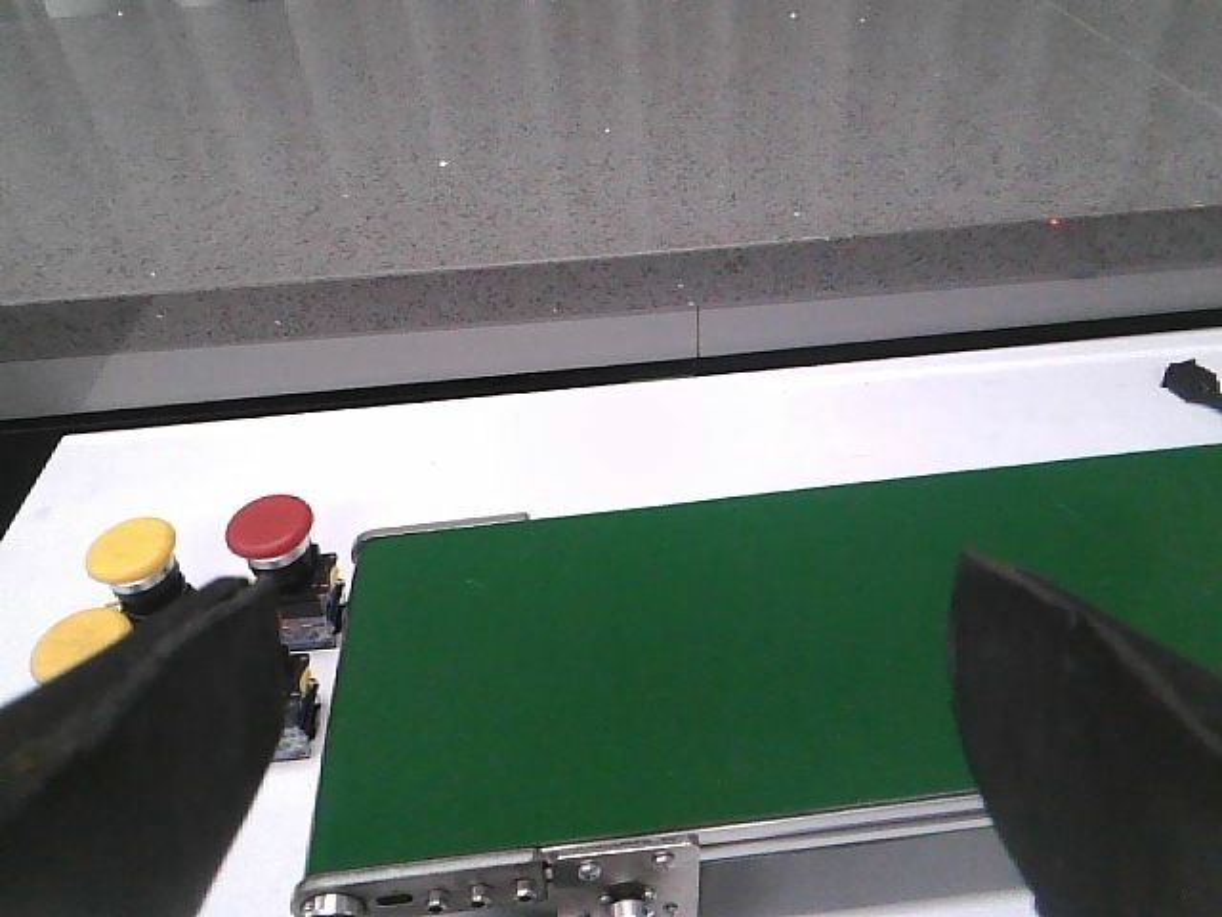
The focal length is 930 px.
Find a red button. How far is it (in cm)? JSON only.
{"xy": [270, 526], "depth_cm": 42.4}
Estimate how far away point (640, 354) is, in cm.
61.1
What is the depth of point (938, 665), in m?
0.35
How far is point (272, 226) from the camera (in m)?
0.61
